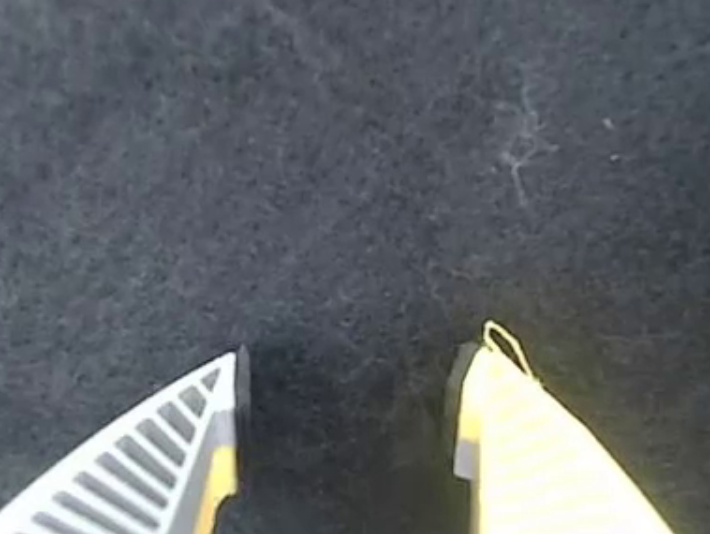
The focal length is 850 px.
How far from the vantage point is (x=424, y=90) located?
4.22 inches

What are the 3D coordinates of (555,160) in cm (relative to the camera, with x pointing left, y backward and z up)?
(-2.5, -11.0, 1.4)

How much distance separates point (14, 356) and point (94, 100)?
0.127ft

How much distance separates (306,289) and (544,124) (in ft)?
0.12

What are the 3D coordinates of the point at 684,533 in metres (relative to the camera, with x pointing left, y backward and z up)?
(-0.047, -0.126, -0.038)

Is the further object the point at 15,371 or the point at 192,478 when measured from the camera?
the point at 15,371

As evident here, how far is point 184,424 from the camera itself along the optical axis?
0.345ft

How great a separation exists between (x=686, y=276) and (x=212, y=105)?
0.07m

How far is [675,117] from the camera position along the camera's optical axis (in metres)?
0.11

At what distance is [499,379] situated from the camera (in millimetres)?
111

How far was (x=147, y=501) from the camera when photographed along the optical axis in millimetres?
93

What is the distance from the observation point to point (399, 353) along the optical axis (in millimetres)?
118

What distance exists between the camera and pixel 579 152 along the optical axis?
0.11 m

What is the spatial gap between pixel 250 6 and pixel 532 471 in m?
0.06

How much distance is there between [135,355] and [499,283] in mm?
51

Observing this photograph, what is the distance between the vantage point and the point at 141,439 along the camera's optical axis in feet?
0.33

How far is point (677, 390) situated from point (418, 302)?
0.04 meters

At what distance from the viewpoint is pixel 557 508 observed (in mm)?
92

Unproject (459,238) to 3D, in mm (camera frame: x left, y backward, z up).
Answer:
(-14, -113, 4)

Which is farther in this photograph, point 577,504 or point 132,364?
point 132,364
